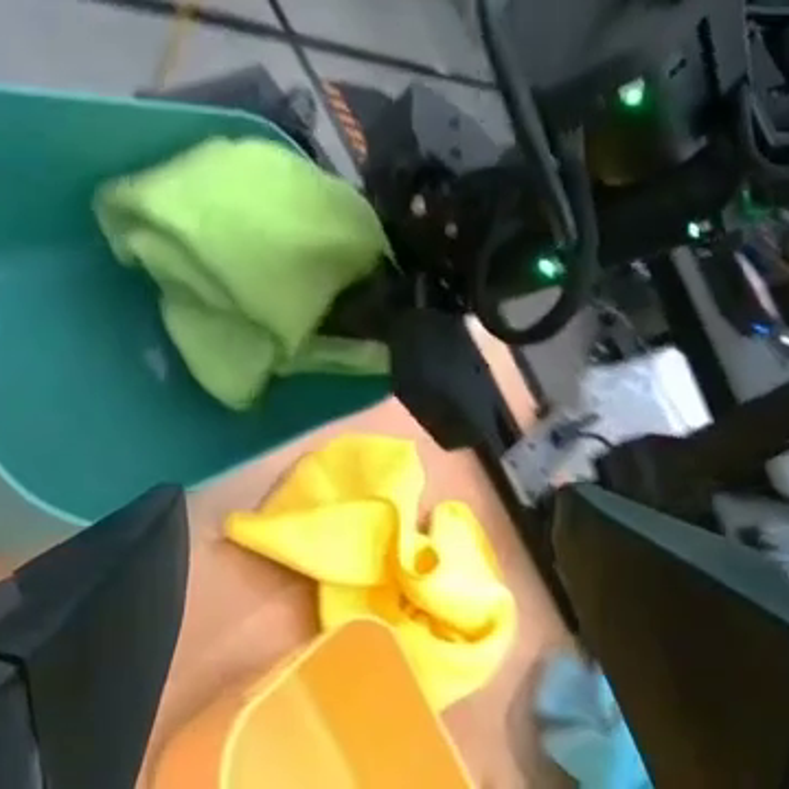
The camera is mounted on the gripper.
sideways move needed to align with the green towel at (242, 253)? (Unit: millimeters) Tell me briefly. Looks like 44 millimeters to the left.
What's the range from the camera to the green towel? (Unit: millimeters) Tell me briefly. The green towel sits about 346 millimeters away.
